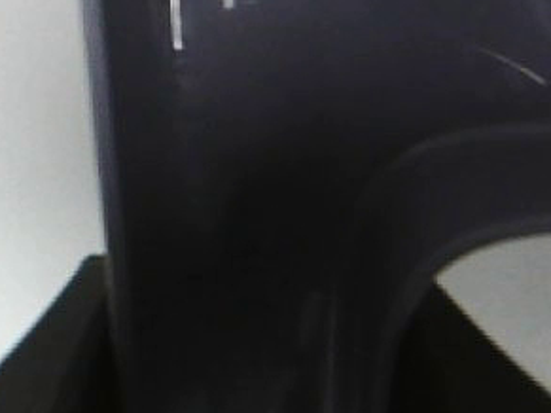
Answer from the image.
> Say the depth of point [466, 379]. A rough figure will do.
Approx. 4 in
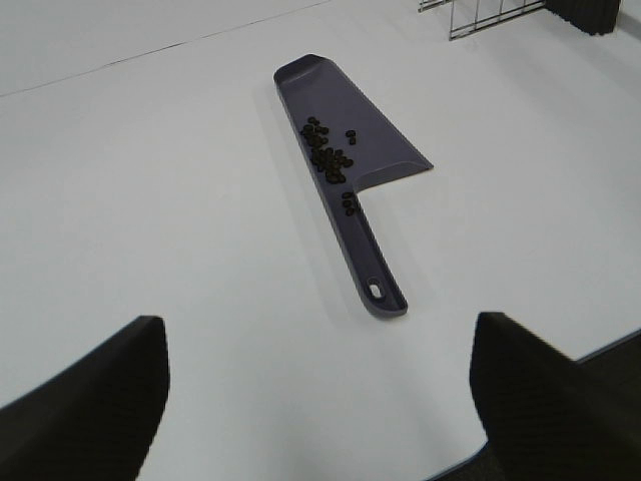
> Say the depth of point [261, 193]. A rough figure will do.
Approx. 18 in
